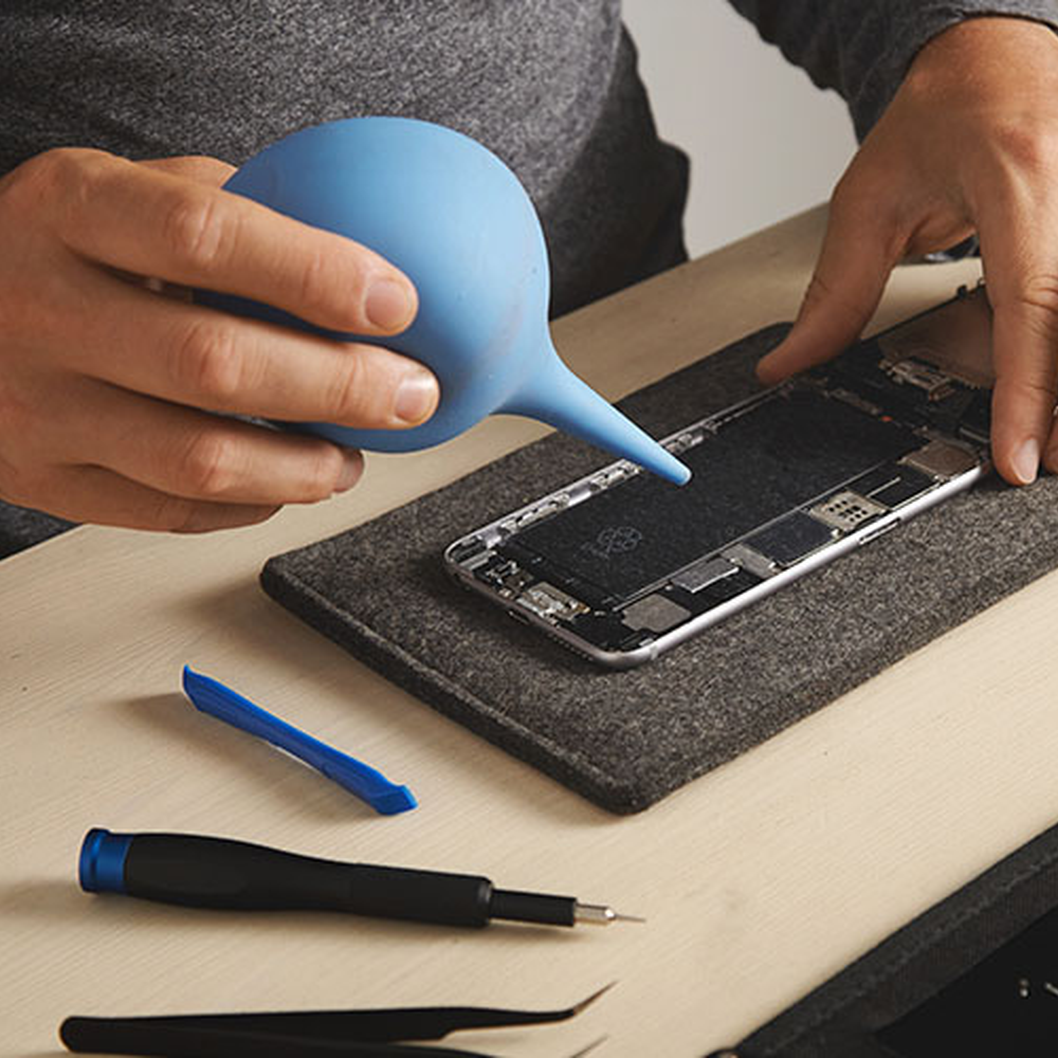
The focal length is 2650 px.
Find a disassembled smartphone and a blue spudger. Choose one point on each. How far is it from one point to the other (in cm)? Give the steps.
Disassembled smartphone: pixel (775, 483), depth ≈ 76.6 cm
Blue spudger: pixel (297, 743), depth ≈ 68.6 cm
Gap in the image plane ≈ 14.1 cm
Depth gap = 76.6 − 68.6 = 8.0 cm
Distance = √(gap in the image plane² + depth gap²) = √(14.1² + 8.0²) = 16.2 cm
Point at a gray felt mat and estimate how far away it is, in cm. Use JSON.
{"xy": [705, 669], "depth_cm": 69.7}
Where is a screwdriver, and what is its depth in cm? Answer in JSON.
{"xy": [309, 883], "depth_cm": 63.9}
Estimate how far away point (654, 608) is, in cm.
71.2
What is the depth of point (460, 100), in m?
0.956
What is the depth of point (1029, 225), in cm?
82.5
